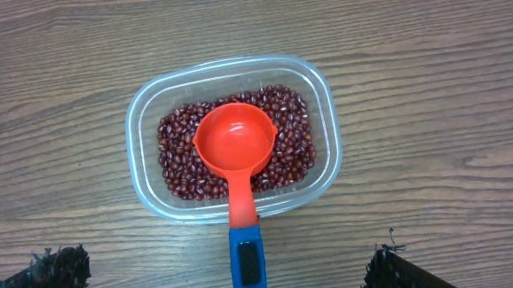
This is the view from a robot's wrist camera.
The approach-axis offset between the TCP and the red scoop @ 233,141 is 16.4 centimetres.
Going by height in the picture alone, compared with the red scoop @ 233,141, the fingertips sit lower.
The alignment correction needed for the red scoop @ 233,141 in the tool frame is 0.1 centimetres to the right and 2.0 centimetres down.
